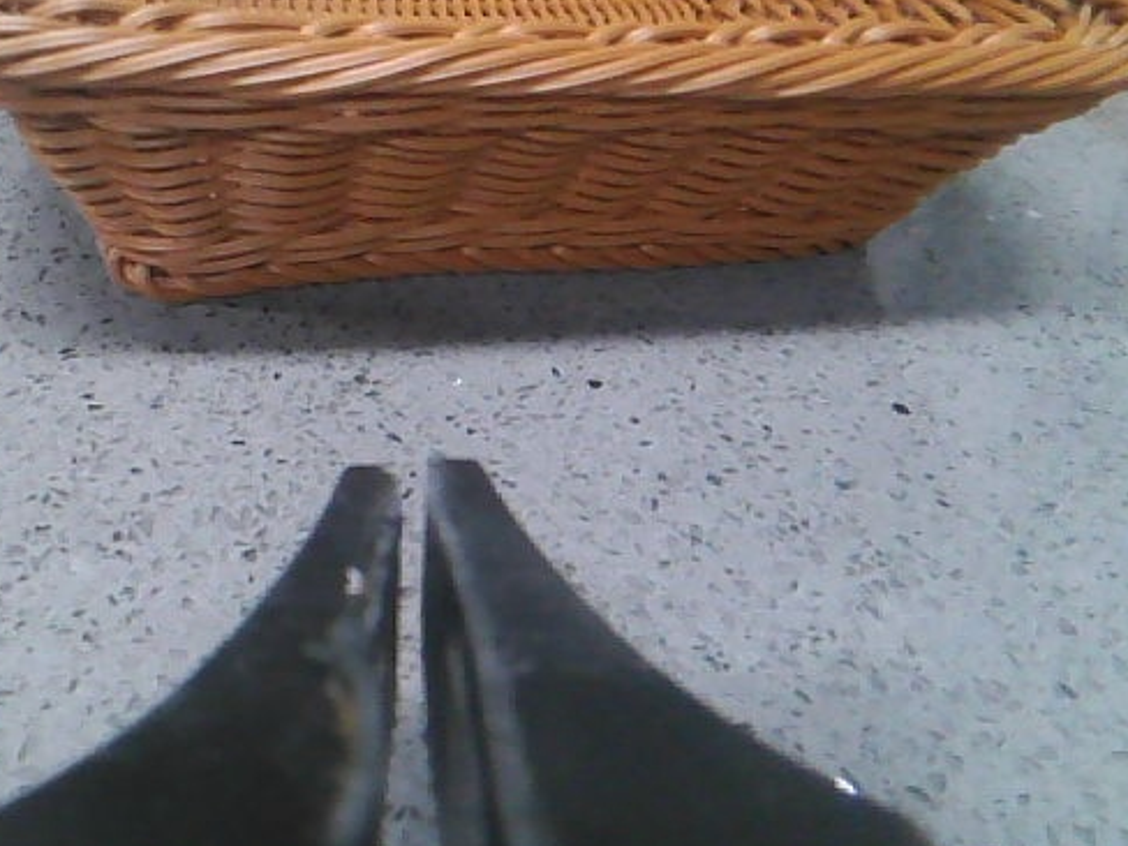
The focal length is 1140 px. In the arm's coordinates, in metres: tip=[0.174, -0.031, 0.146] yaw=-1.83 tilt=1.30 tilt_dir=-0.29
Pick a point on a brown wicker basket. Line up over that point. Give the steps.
Brown wicker basket: pixel (502, 68)
Where the gripper would land: (360, 817)
Offset right in the image ≈ 0.012 m
Offset up in the image ≈ 0.090 m
Image right, in the arm's axes = (cos(yaw), sin(yaw)) = (cos(-1.83), sin(-1.83)) = (-0.256, -0.967)
Image up, in the arm's axes = (-sin(yaw), cos(yaw)) = (0.967, -0.256)
Move = offset right × image right + offset up × image up = 0.012 × (-0.256, -0.967) + 0.090 × (0.967, -0.256) = (0.084, -0.035) m
Target = tip + move = (0.174, -0.031) + (0.084, -0.035) = (0.258, -0.066) m
Distance to move = √(0.084² + (-0.035)²) = 0.091 m
Lined up before moving (within 0.02 m)? 0.091 ≥ 0.02, so no
